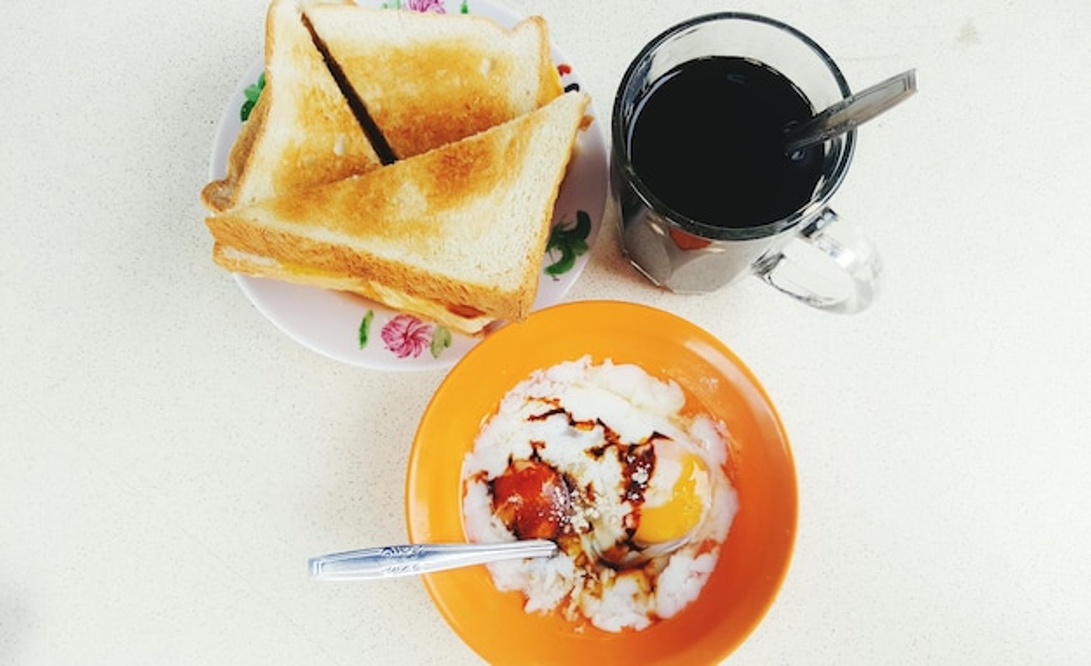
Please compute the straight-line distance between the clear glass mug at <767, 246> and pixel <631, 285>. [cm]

I'd say 8.0cm.

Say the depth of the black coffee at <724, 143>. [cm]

Estimated at 51.1cm.

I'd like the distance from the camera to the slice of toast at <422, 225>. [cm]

Around 55.2cm.

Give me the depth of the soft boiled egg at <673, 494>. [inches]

It's about 22.0in away.

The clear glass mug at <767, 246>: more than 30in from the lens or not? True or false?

False.

